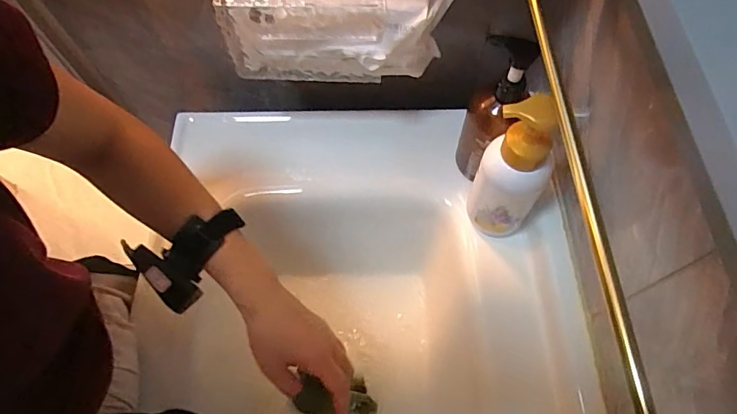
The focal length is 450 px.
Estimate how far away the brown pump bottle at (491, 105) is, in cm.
53.4
